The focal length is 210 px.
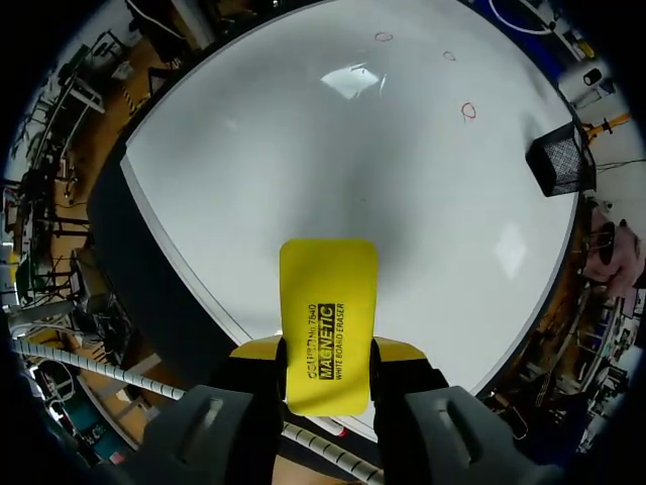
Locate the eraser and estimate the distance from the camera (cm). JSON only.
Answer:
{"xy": [329, 324], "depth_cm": 9.1}

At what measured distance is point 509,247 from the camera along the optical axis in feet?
0.58

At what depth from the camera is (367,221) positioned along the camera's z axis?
177mm

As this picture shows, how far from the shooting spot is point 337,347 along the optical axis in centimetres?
9.1

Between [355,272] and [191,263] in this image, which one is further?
[191,263]

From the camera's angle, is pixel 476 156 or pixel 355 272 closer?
pixel 355 272

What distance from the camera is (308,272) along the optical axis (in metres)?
0.09

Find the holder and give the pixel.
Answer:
[562,158]

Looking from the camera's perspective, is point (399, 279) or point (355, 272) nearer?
point (355, 272)

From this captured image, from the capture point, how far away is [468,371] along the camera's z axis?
0.588 feet

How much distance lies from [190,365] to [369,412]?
208mm

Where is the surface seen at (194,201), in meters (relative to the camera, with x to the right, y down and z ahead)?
(-0.132, -0.045, 0.176)

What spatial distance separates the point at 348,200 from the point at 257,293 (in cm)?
11.3

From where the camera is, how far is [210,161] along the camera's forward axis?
17.6cm

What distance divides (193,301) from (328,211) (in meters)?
0.16

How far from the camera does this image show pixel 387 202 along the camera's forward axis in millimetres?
177

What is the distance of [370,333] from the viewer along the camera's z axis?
9.2 cm

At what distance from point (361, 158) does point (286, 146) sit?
7.0cm

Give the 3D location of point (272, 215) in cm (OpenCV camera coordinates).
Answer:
(-4.8, -2.7, 17.7)
